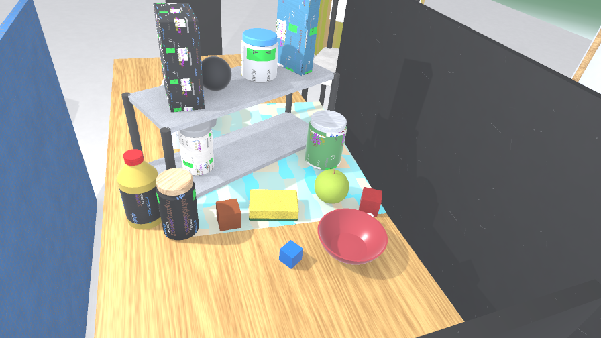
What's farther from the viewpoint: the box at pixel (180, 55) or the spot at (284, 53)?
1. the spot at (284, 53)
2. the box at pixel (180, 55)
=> 1.
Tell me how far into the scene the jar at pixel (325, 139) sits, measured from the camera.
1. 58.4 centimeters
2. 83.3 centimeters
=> 2.
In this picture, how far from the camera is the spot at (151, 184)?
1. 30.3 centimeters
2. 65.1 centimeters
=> 2.
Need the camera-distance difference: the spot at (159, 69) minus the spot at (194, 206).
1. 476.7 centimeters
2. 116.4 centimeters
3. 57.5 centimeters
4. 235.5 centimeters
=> 3.
